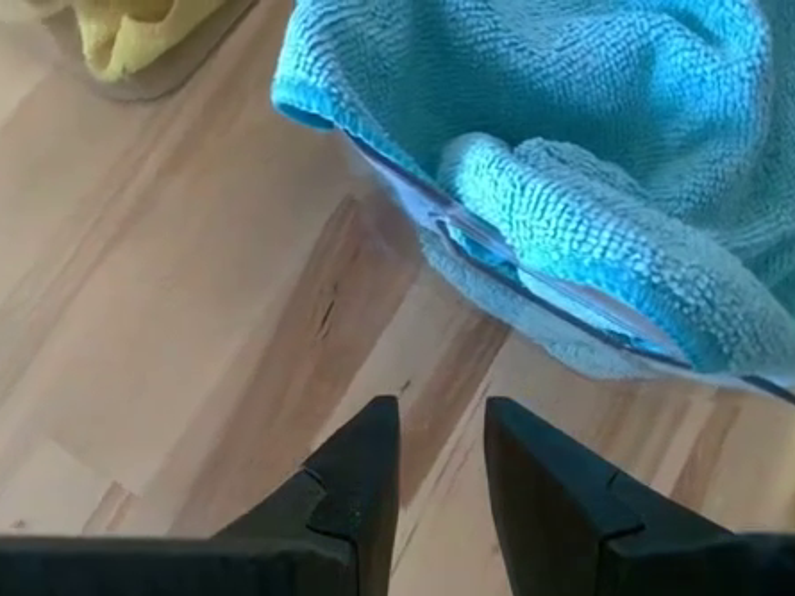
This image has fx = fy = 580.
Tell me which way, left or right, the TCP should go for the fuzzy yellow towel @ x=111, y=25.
Left.

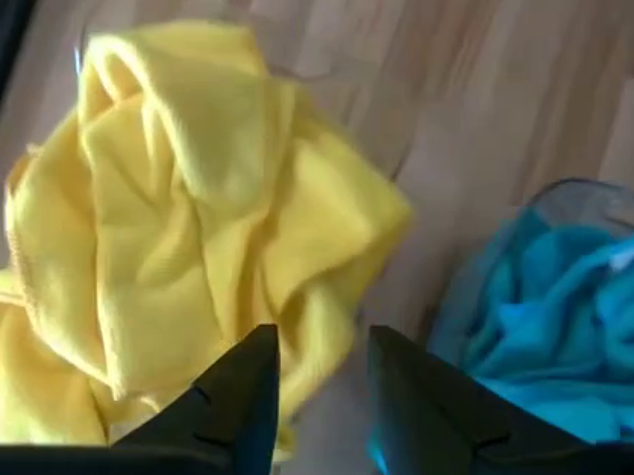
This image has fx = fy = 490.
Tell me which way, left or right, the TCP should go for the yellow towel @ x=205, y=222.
Left.

